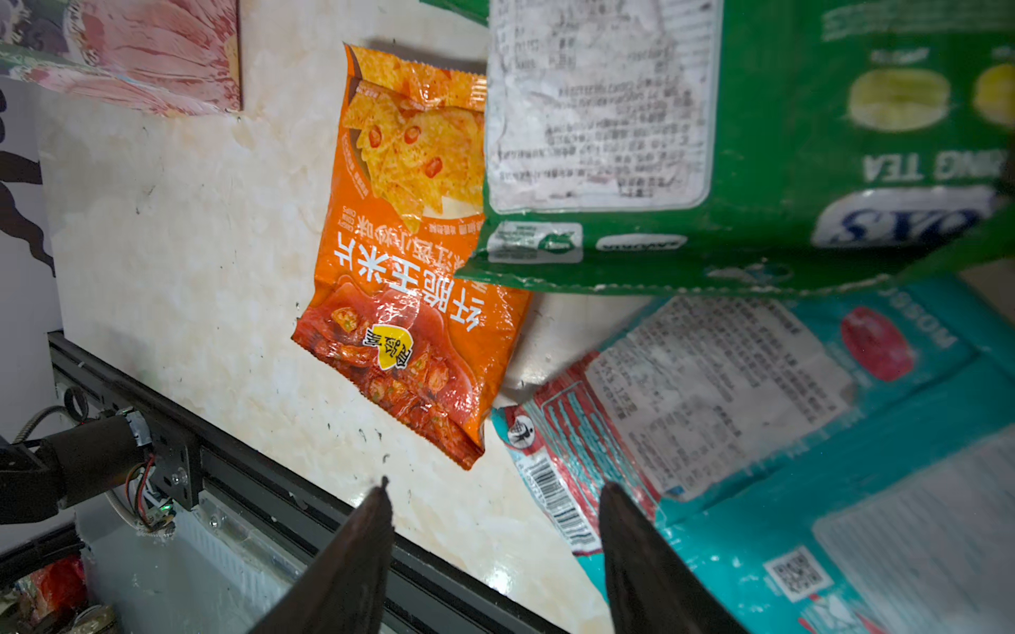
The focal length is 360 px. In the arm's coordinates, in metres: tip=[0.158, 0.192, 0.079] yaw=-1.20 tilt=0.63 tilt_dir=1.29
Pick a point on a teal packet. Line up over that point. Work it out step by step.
Teal packet: at (727, 388)
Where the gripper would land: (547, 435)
Offset right in the picture ≈ 0.055 m
Offset up in the picture ≈ 0.025 m
Picture right, in the arm's axes = (cos(yaw), sin(yaw)) = (cos(-1.20), sin(-1.20)) = (0.362, -0.932)
Picture up, in the arm's axes = (-sin(yaw), cos(yaw)) = (0.932, 0.362)
Move = offset right * picture right + offset up * picture up = 0.055 * (0.362, -0.932) + 0.025 * (0.932, 0.362) = (0.043, -0.042) m
Target = tip + move = (0.158, 0.192) + (0.043, -0.042) = (0.201, 0.150) m
Length of the move = sqrt(0.043^2 + (-0.042)^2) = 0.060 m
Lined up already (within 0.02 m)? 0.060 >= 0.02, so no
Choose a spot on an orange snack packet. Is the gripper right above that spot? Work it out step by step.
Orange snack packet: at (414, 331)
Where the gripper would land: (547, 435)
Offset right in the picture ≈ -0.075 m
Offset up in the picture ≈ 0.028 m
Picture right, in the arm's axes = (cos(yaw), sin(yaw)) = (cos(-1.20), sin(-1.20)) = (0.362, -0.932)
Picture up, in the arm's axes = (-sin(yaw), cos(yaw)) = (0.932, 0.362)
Move = offset right * picture right + offset up * picture up = -0.075 * (0.362, -0.932) + 0.028 * (0.932, 0.362) = (-0.001, 0.080) m
Target = tip + move = (0.158, 0.192) + (-0.001, 0.080) = (0.157, 0.272) m
Length of the move = sqrt((-0.001)^2 + 0.080^2) = 0.080 m
Lined up (within 0.02 m)? 0.080 >= 0.02, so no
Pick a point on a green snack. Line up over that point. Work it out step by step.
Green snack: at (735, 146)
Where the gripper would land: (547, 435)
Offset right in the picture ≈ 0.051 m
Offset up in the picture ≈ 0.084 m
Picture right, in the arm's axes = (cos(yaw), sin(yaw)) = (cos(-1.20), sin(-1.20)) = (0.362, -0.932)
Picture up, in the arm's axes = (-sin(yaw), cos(yaw)) = (0.932, 0.362)
Move = offset right * picture right + offset up * picture up = 0.051 * (0.362, -0.932) + 0.084 * (0.932, 0.362) = (0.097, -0.017) m
Target = tip + move = (0.158, 0.192) + (0.097, -0.017) = (0.255, 0.175) m
Length of the move = sqrt(0.097^2 + (-0.017)^2) = 0.098 m
Lined up already (within 0.02 m)? 0.098 >= 0.02, so no
